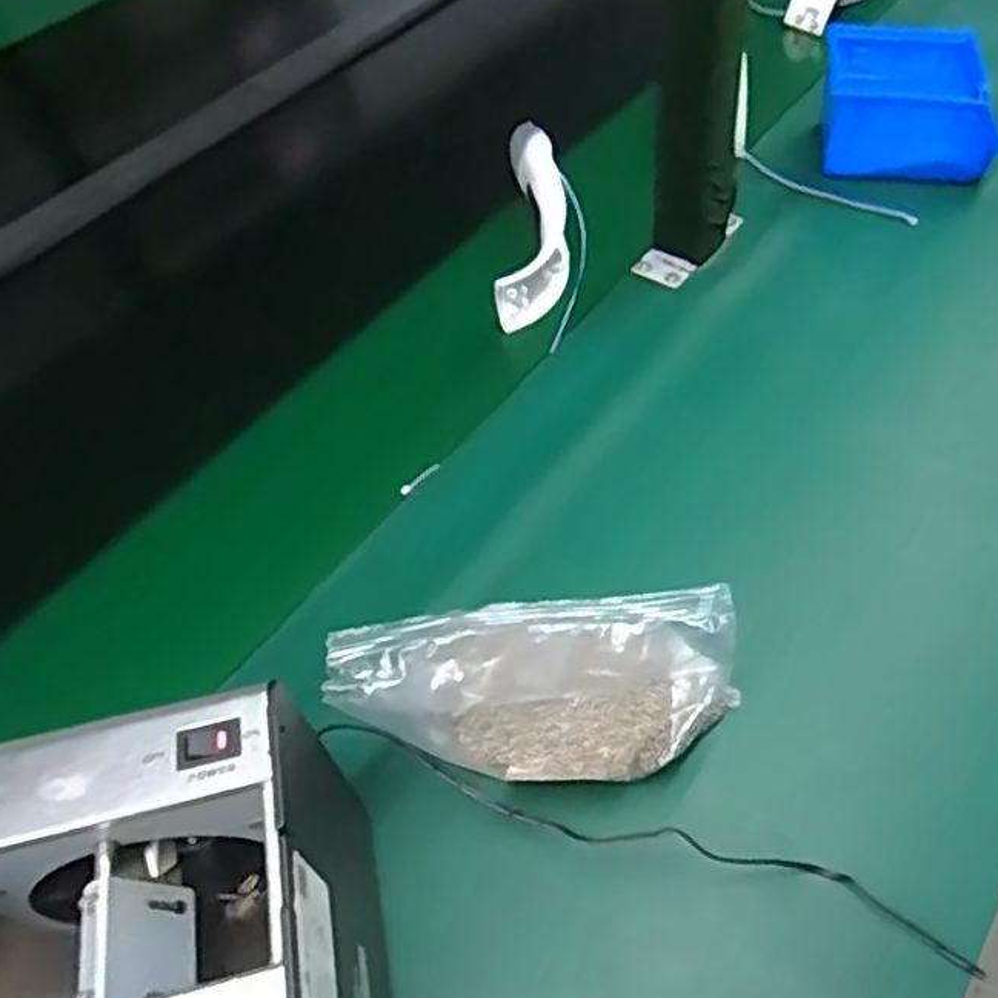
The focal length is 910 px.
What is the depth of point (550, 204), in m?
0.66
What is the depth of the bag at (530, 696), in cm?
42.2
